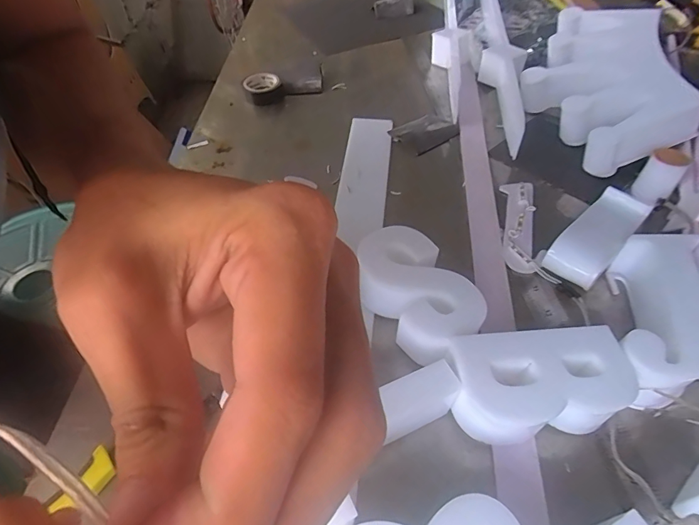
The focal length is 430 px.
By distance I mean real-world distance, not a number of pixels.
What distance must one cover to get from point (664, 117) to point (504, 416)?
467 millimetres

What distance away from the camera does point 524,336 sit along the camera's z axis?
29.0 cm

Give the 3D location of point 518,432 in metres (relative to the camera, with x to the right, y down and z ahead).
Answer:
(0.101, 0.101, 0.256)

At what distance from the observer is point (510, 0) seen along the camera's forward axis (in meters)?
0.874

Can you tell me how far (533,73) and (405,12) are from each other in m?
0.314

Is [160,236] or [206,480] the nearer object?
[206,480]

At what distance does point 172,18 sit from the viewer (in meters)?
2.237

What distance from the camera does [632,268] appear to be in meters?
0.362

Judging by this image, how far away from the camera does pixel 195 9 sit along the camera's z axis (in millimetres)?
2212

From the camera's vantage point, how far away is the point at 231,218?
100 mm

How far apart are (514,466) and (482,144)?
0.367 meters

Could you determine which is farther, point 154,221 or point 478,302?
point 478,302

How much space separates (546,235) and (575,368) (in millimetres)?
275

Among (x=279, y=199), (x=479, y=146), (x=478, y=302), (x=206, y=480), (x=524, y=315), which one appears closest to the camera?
(x=206, y=480)

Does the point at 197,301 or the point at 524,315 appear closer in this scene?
the point at 197,301

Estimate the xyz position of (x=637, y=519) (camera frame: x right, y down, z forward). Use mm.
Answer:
(146, 130, 218)

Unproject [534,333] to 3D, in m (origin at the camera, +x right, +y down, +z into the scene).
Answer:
(0.125, 0.048, 0.291)

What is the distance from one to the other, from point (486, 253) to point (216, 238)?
0.343 meters

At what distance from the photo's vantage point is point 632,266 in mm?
361

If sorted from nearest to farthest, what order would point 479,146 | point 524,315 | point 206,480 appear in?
point 206,480
point 524,315
point 479,146

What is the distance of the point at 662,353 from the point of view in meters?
0.278

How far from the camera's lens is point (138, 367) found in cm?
9.6

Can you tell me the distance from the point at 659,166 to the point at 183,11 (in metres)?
2.449
